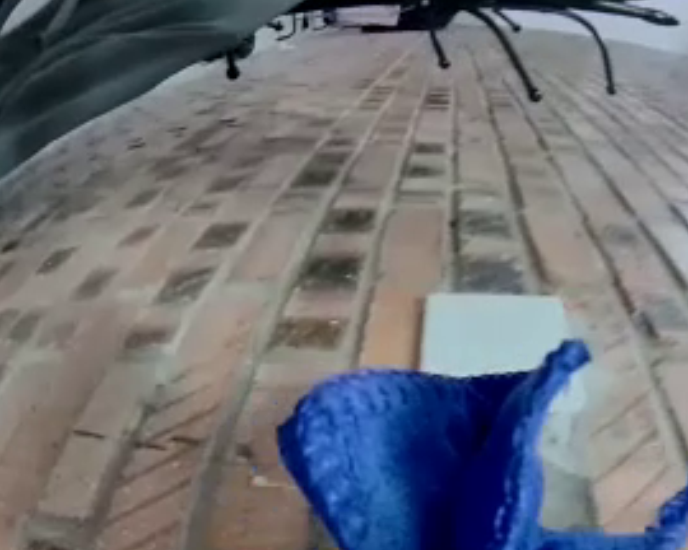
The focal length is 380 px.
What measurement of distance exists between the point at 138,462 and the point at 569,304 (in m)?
0.285

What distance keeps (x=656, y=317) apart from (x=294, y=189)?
1.248 feet

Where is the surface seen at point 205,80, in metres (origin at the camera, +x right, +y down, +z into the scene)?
(-0.560, -0.754, 1.531)

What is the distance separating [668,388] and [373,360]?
0.179 metres

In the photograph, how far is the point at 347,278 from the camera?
11.62 inches

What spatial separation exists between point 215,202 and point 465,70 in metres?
0.919

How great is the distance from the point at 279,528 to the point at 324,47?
2235 millimetres

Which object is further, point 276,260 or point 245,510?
point 276,260

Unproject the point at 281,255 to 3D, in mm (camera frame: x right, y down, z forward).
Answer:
(-52, -16, 339)

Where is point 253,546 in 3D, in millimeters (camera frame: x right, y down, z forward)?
(-48, 115, 150)

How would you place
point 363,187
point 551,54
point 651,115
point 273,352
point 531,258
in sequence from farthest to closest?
point 551,54 > point 651,115 > point 363,187 > point 531,258 > point 273,352

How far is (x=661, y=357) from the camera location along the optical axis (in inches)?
6.98

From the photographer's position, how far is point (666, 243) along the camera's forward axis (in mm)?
273

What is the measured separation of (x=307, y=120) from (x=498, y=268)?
533 millimetres

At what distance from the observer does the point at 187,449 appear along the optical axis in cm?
20.0

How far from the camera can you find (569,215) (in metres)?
0.328

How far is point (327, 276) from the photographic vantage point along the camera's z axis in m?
0.302

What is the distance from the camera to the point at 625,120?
607 millimetres

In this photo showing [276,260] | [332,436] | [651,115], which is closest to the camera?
[332,436]

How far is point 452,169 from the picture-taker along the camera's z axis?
0.443 metres

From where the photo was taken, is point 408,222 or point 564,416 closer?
point 564,416

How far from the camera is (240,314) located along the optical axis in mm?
285

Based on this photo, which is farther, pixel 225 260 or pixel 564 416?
pixel 225 260
